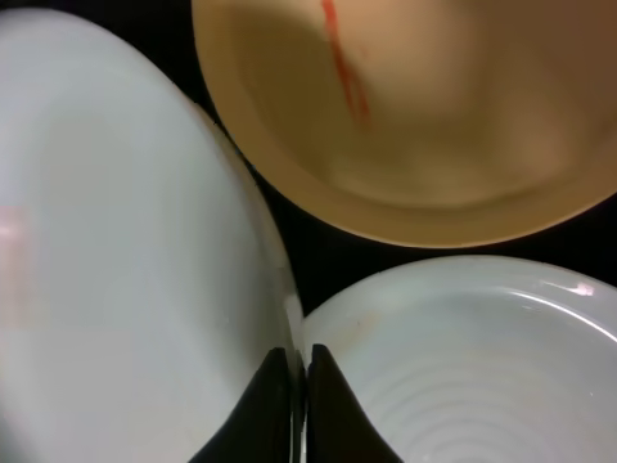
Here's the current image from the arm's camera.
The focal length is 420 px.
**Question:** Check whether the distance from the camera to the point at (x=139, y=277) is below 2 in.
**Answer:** Nope.

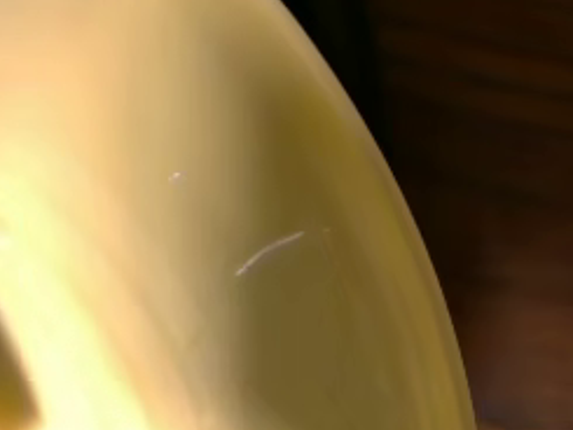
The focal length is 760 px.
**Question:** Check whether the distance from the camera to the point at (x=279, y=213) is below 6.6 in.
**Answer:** Yep.

